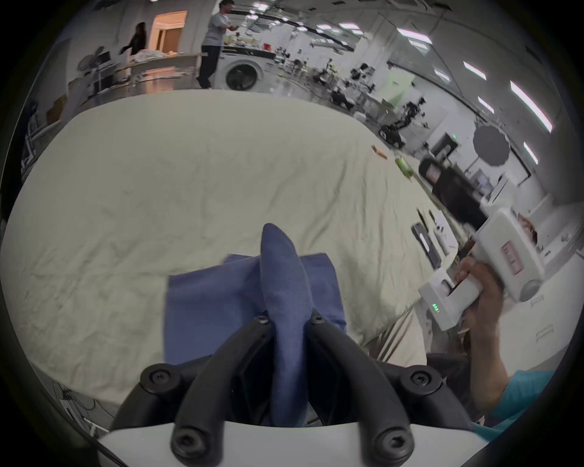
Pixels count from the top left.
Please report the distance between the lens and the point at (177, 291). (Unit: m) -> 0.195 m.
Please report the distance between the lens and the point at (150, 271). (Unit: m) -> 0.191 m.
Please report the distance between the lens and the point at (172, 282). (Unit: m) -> 0.198 m.
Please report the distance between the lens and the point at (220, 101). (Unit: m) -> 0.550 m.
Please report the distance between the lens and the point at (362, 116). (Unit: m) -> 3.500 m.
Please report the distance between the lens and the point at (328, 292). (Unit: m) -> 0.256 m.
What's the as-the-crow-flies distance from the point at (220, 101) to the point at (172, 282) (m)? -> 0.738 m.
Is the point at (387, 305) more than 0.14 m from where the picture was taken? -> Yes.
